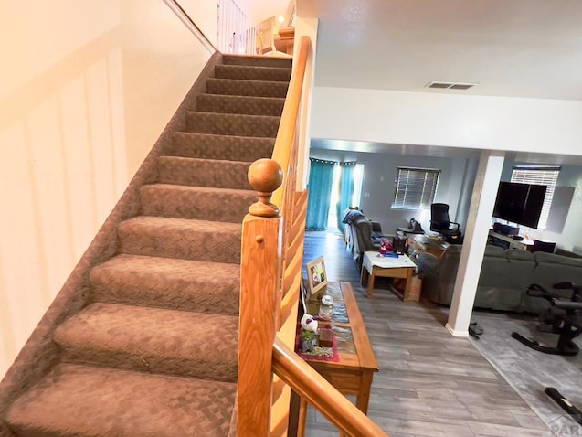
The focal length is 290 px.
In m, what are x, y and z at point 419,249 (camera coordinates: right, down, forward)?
(2.52, 0.60, 5.66)

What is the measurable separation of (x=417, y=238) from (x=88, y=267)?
6.33 meters

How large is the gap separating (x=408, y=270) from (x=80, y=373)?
403 centimetres

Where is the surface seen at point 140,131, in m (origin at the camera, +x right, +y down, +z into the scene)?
(-0.92, -0.53, 1.77)

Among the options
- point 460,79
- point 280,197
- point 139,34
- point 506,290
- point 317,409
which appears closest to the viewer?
point 317,409

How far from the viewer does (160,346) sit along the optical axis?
3.72ft

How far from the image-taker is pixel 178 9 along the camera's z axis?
2070mm

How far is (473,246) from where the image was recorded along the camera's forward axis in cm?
319

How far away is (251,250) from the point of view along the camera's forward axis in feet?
2.00

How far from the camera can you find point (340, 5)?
1456 mm

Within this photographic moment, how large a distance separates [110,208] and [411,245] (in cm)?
580

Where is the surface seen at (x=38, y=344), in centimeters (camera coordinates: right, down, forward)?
(-97, 48, 112)

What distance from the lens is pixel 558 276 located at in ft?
12.3

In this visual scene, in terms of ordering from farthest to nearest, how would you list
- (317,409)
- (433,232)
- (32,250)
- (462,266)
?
(433,232) → (462,266) → (32,250) → (317,409)

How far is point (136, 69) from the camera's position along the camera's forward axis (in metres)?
1.68

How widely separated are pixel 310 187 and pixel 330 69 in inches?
240

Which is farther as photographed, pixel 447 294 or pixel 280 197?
pixel 447 294

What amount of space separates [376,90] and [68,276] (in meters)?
2.64

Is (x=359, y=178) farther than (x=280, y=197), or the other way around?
(x=359, y=178)

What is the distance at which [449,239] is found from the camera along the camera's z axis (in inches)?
267

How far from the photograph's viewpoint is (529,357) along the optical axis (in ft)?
10.3

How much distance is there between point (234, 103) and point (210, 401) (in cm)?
216
